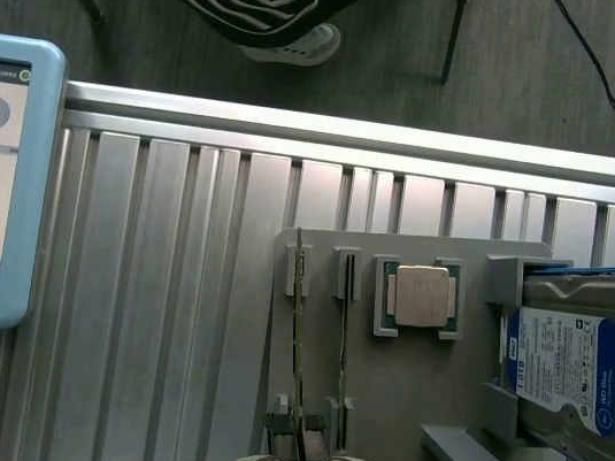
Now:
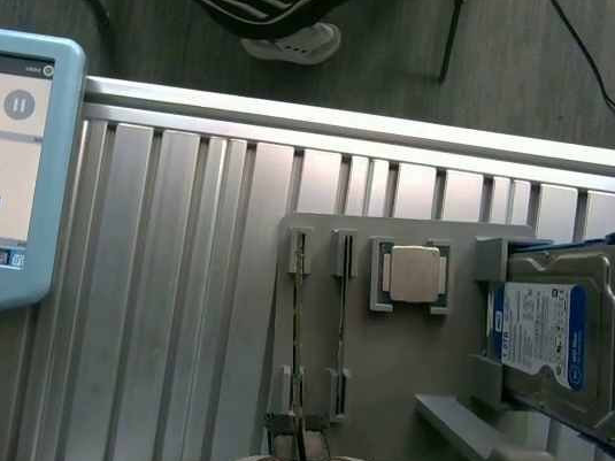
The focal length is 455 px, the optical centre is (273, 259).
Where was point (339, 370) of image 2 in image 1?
[340, 401]
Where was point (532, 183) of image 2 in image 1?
[548, 196]
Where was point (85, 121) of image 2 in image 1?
[66, 129]
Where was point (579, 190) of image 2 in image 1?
[599, 204]
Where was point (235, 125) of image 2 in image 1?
[228, 134]
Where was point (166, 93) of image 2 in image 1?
[153, 100]
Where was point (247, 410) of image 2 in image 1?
[241, 442]
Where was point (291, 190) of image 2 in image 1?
[288, 204]
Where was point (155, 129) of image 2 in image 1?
[142, 138]
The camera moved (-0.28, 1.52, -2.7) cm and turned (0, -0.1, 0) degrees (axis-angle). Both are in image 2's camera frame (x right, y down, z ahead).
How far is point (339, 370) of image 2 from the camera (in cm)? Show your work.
Match in image 1: (340, 401)
Lens distortion: small
Corrected for the turn = (340, 401) rotated by (0, 0.1, 0) degrees = (341, 401)
Parallax in y = 401 − 370 = 31 px
Pixels from centre = 401 − 259 = 142 px
Depth = (focal length × move down − pixels from centre × move ahead) ÷ parallax = (455 × 1.52 − 142 × (-2.7)) ÷ 31 = (691.6 − (-383.4)) ÷ 31 = 1075 ÷ 31 = 34.7 cm
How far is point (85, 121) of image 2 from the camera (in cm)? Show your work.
Match in image 1: (66, 129)
Lens distortion: small
Corrected for the turn = (66, 129) rotated by (0, 0.1, 0) degrees = (67, 129)
Parallax in x = 67 − 85 = -18 px
Pixels from centre = 67 − 273 = -206 px
Depth = (focal length × move right − pixels from centre × move ahead) ÷ parallax = (455 × (-0.28) − (-206) × (-2.7)) ÷ (-18) = (-127.4 − 556.2) ÷ (-18) = -683.6 ÷ (-18) = 38.0 cm
